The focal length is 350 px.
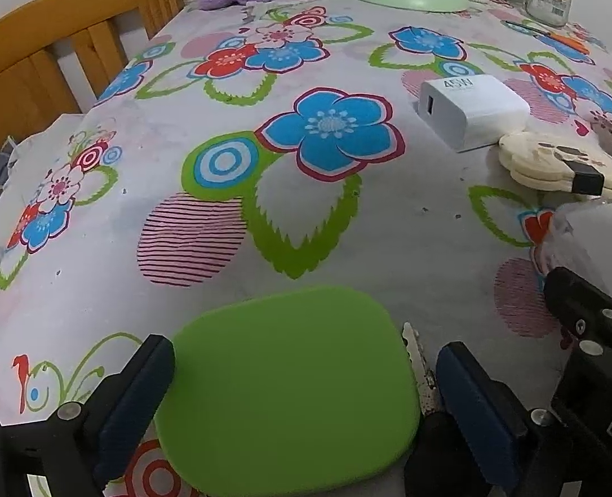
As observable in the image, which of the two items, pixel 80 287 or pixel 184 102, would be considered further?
pixel 184 102

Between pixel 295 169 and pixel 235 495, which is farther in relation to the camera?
pixel 295 169

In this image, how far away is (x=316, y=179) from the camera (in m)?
0.172

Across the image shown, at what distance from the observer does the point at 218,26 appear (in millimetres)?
344

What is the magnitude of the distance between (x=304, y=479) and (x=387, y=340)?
5.5 cm

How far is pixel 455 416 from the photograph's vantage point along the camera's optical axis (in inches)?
3.62

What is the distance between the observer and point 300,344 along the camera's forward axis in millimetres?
116

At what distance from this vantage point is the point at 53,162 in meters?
0.213

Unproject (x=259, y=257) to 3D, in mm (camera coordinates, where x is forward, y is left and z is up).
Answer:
(148, 20, -4)

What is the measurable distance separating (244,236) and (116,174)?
0.108m

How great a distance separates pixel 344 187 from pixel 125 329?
0.121 metres

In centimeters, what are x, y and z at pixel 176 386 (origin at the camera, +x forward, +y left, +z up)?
(10.9, 4.5, -4.9)

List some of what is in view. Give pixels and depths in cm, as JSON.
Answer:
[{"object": "key", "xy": [435, 443], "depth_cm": 9.5}]

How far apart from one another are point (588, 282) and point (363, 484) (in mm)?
105

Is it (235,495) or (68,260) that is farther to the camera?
(68,260)

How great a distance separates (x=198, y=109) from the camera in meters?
0.225

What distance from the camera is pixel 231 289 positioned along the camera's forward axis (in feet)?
0.459

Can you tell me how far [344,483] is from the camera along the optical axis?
3.51 inches
